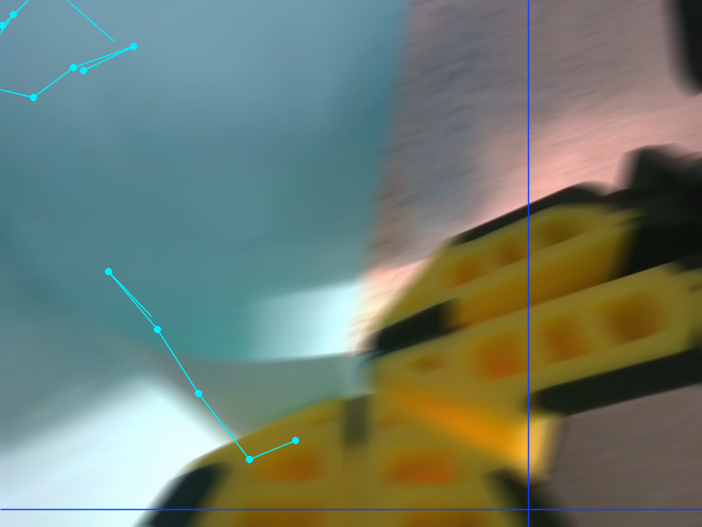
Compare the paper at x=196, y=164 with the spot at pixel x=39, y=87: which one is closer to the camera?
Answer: the spot at pixel x=39, y=87
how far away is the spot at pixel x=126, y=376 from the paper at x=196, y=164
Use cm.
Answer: 5.1 centimetres
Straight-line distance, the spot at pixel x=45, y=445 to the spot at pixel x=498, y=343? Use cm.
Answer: 9.7 centimetres
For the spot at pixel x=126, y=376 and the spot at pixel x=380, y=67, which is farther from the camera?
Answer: the spot at pixel x=380, y=67
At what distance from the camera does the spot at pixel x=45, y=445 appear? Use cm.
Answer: 9.0 centimetres
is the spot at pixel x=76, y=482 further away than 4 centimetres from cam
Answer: yes
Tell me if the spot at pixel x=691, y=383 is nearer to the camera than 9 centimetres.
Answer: yes
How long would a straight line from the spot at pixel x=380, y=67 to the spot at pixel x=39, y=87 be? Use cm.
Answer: 8.2 centimetres
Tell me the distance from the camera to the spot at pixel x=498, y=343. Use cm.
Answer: 8.4 centimetres
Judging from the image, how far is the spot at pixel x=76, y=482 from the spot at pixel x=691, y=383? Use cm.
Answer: 12.1 centimetres
